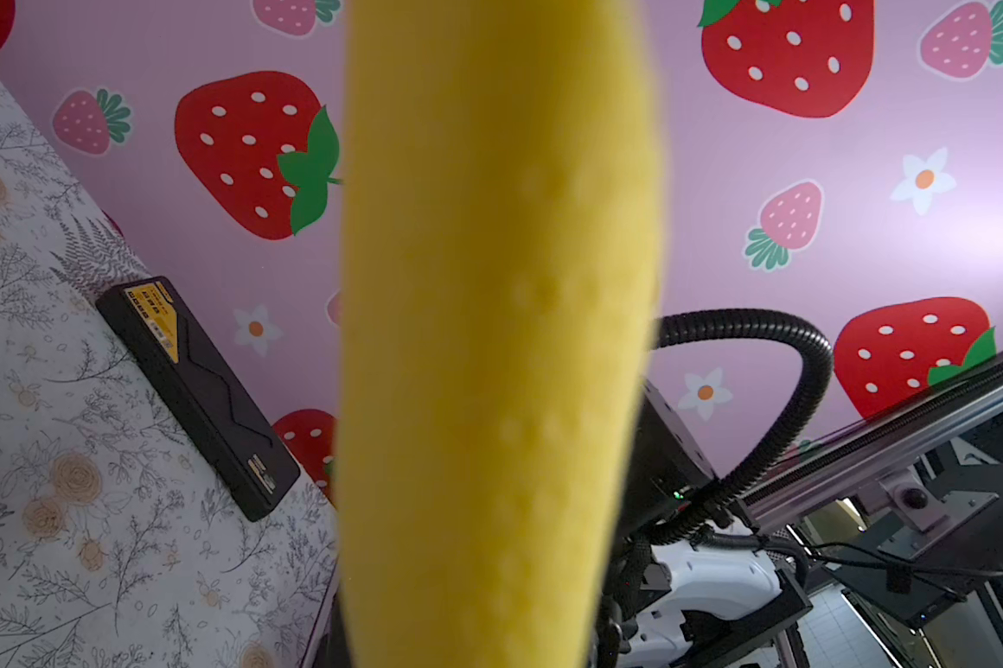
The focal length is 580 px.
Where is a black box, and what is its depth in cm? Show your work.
Pixel: (196, 391)
Edges: (125, 284), (281, 501)
Apparent span = √((281 - 125)² + (501 - 284)²) = 267 px
Physical span ≈ 24.5 cm
Distance from the camera = focal length · physical span / apparent span = 580 · 24.5 / 267 = 53.2 cm
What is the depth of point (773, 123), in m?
0.60
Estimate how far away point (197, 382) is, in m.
0.56
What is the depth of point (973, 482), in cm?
68.6
